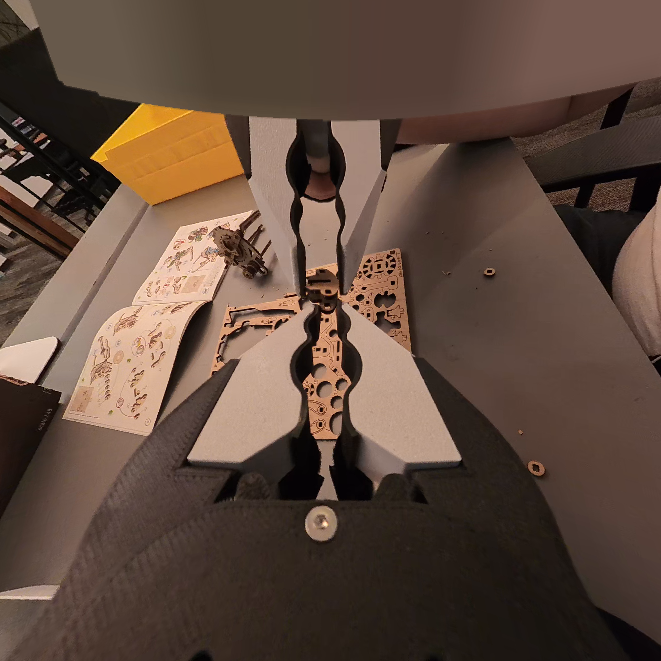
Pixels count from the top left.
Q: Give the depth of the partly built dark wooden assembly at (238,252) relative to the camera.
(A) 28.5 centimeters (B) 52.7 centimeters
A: A
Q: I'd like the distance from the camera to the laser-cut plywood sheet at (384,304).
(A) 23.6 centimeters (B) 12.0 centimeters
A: A
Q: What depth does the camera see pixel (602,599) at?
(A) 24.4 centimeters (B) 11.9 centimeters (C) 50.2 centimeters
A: B
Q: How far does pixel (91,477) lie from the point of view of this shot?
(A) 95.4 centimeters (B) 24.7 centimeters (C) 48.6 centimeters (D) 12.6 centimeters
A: B
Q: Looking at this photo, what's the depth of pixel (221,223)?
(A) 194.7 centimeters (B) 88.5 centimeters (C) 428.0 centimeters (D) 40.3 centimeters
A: D
